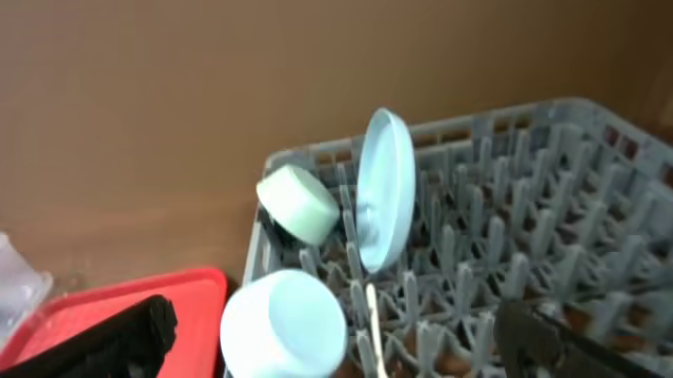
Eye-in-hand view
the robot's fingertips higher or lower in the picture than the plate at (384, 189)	lower
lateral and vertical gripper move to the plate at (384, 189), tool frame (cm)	right 6.4, then down 11.2
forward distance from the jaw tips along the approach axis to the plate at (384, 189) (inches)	12.9
